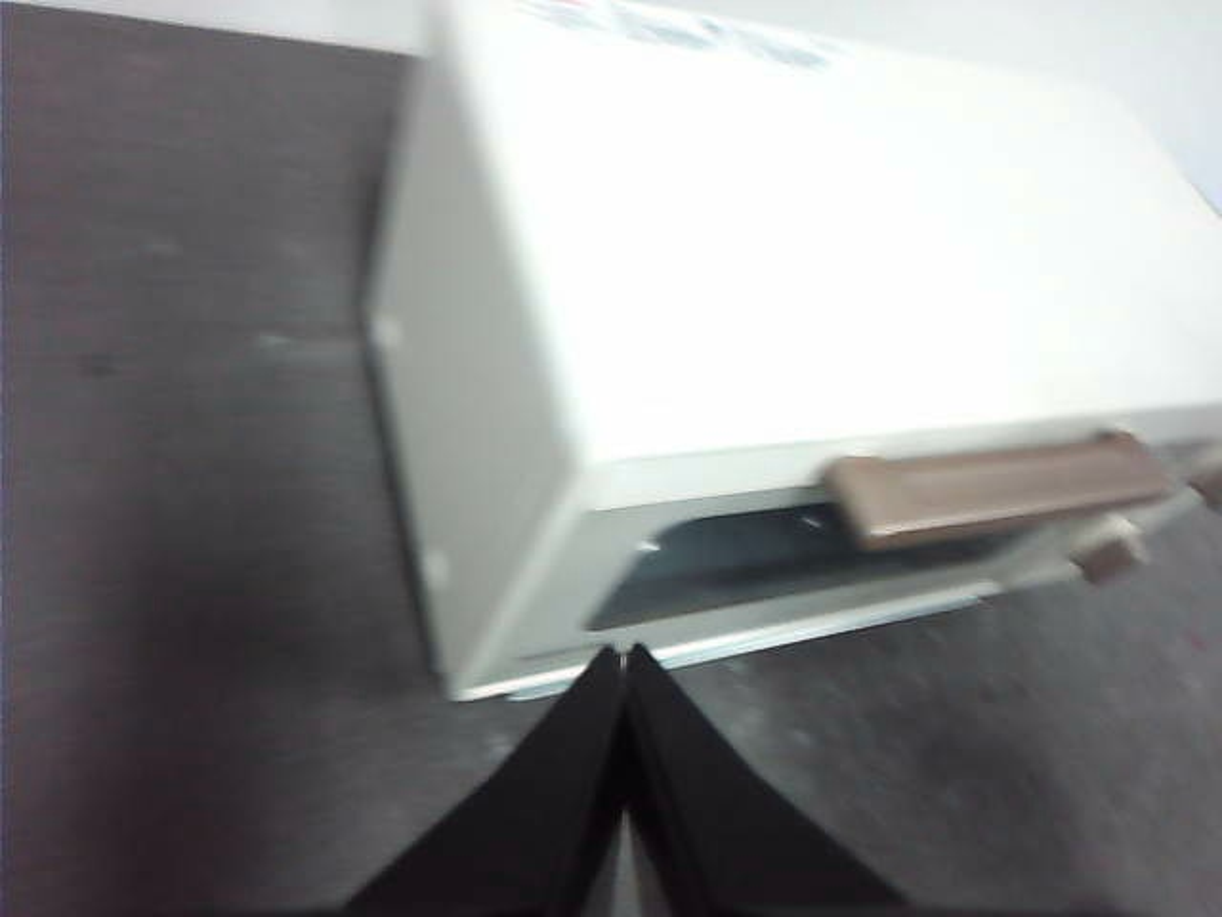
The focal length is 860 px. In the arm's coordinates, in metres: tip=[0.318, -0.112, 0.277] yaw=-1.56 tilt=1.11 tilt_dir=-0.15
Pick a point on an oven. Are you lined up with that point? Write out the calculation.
Oven: at (764, 287)
Where the gripper would land, going straight down: below the image
Offset right in the image ≈ 0.055 m
Offset up in the image ≈ 0.153 m
Image right, in the arm's axes = (cos(yaw), sin(yaw)) = (cos(-1.56), sin(-1.56)) = (0.011, -1.000)
Image up, in the arm's axes = (-sin(yaw), cos(yaw)) = (1.000, 0.011)
Move = offset right × image right + offset up × image up = 0.055 × (0.011, -1.000) + 0.153 × (1.000, 0.011) = (0.154, -0.053) m
New position = tip + move = (0.318, -0.112) + (0.154, -0.053) = (0.472, -0.165) m
Distance to move = √(0.154² + (-0.053)²) = 0.163 m
Lined up (within 0.02 m)? 0.163 ≥ 0.02, so no
